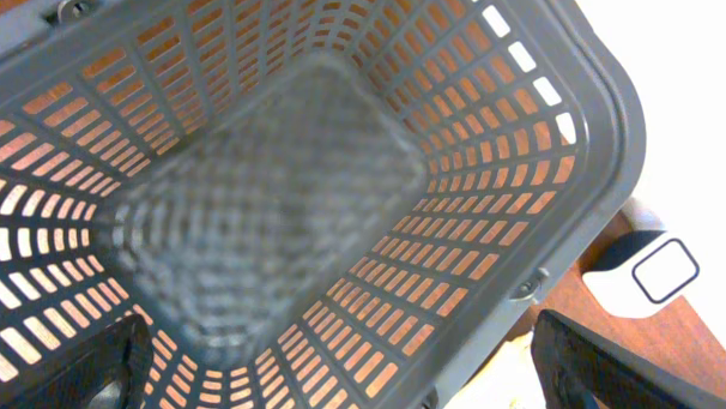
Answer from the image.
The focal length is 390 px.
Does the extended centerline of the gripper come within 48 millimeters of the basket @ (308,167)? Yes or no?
no
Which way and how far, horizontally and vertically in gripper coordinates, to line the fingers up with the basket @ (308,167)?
left 4.4 centimeters, then down 10.3 centimeters
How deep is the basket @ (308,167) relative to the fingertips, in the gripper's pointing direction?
approximately 36.7 centimeters
